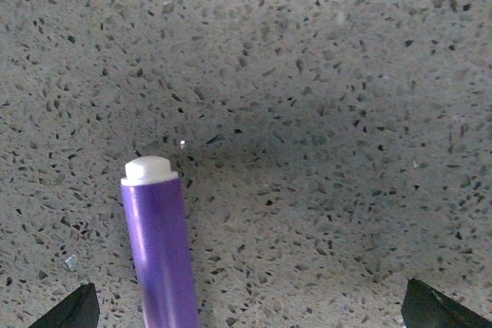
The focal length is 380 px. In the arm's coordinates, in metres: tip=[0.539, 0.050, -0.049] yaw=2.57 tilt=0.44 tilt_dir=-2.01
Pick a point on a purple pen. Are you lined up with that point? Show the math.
Purple pen: pixel (150, 187)
Where the gripper would land: (241, 285)
Gap right in the picture ≈ -0.024 m
Gap up in the picture ≈ 0.028 m
Picture right, in the arm's axes = (cos(yaw), sin(yaw)) = (cos(2.57), sin(2.57)) = (-0.841, 0.541)
Picture up, in the arm's axes = (-sin(yaw), cos(yaw)) = (-0.541, -0.841)
Move = gap right · picture right + gap up · picture up = -0.024 · (-0.841, 0.541) + 0.028 · (-0.541, -0.841) = (0.005, -0.037) m
New position = tip + move = (0.539, 0.050) + (0.005, -0.037) = (0.544, 0.013) m
Distance to move = √(0.005² + (-0.037)²) = 0.037 m
Lined up (within 0.02 m)? 0.037 ≥ 0.02, so no
